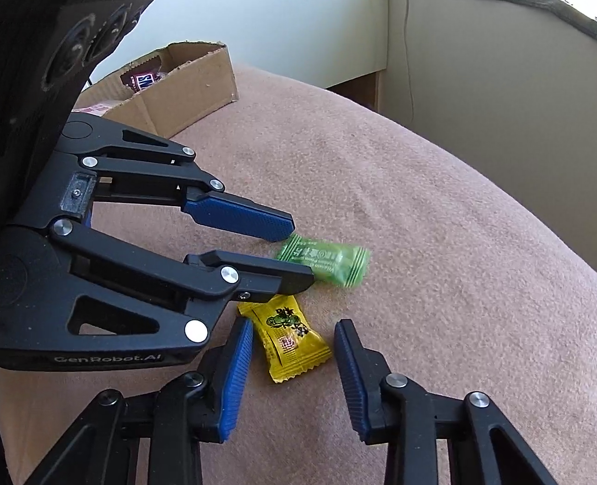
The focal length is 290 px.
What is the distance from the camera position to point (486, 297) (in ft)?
0.406

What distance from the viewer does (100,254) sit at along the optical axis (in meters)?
0.070

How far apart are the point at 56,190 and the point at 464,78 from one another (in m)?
0.638

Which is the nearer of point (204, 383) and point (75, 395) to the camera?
point (204, 383)

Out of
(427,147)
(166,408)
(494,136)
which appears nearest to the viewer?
(166,408)

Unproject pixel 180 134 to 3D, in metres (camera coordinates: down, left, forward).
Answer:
(-0.105, 0.112, 0.244)

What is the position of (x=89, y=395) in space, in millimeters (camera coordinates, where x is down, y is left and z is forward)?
(83, 114, 108)

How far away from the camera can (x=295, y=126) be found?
0.223m

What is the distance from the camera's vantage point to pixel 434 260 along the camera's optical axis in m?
0.140

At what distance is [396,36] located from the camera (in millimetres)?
500

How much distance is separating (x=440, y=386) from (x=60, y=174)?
0.176 m

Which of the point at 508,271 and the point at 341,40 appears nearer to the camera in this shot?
the point at 508,271

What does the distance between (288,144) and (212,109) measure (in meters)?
0.113

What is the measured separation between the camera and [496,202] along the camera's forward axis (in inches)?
6.27

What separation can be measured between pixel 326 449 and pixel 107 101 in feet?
1.114

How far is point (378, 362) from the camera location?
0.290ft

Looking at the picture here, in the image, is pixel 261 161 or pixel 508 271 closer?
pixel 508 271

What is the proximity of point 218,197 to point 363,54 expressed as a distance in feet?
1.974

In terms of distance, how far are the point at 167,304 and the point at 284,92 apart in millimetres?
257

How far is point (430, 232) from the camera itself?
0.151m

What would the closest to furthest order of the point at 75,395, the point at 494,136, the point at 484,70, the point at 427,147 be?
the point at 75,395 → the point at 427,147 → the point at 484,70 → the point at 494,136

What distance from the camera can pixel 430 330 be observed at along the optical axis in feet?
0.392

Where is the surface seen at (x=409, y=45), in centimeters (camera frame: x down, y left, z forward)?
(-44.2, -24.8, 48.8)
